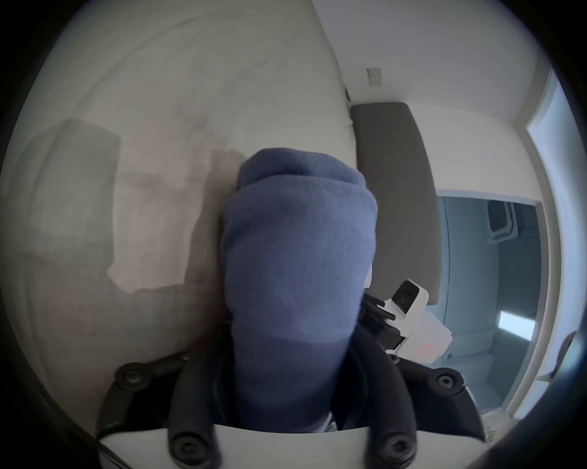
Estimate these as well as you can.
How far is the spot at pixel (413,205) from the spot at pixel (381,117) in centimeters? Answer in JSON. Answer: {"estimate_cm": 74.3}
Depth to the spot at pixel (434,253), please. (Unit: centimeters) Answer in JSON. Answer: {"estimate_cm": 73.6}
Let me know the depth of the spot at pixel (397,134). (Unit: centimeters) Answer in JSON. Answer: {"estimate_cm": 93.8}
What's the z-distance of the spot at pixel (429,138) from the camera in centimeters? Answer in JSON. Answer: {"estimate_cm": 88.7}
